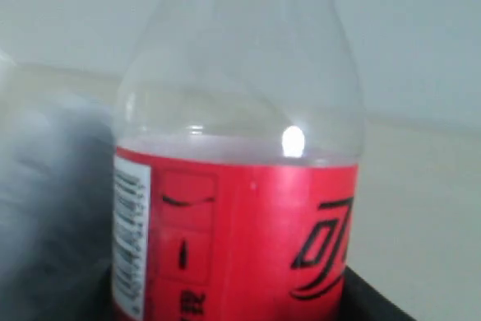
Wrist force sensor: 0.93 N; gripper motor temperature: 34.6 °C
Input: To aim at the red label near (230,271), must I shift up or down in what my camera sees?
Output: It's up.
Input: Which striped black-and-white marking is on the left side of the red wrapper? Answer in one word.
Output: Barcode
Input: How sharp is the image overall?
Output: Blurry and soft
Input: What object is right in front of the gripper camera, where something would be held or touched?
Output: A clear plastic bottle is right in front of the camera.
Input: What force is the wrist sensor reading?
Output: The wrist force sensor reads 0.93 N.
